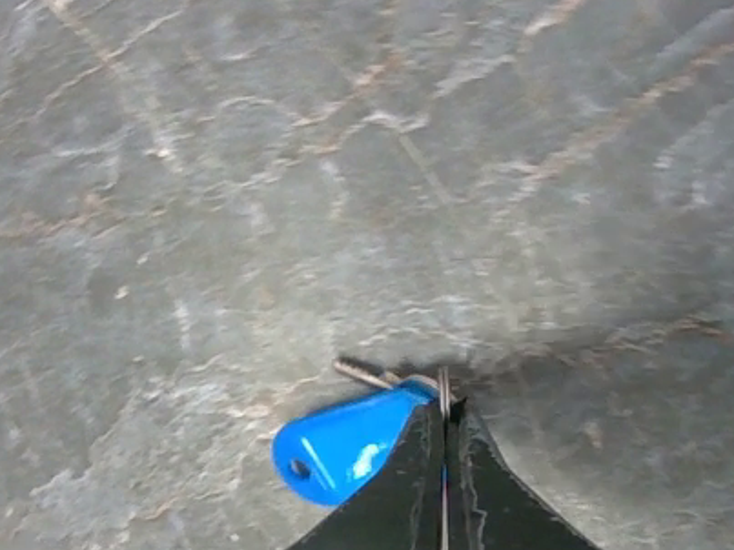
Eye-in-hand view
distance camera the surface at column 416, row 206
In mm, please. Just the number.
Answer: 156
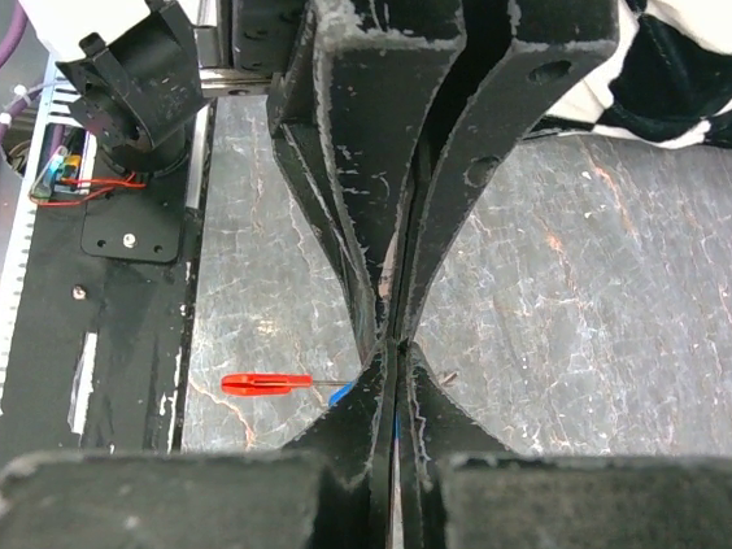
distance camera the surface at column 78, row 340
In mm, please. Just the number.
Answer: 420
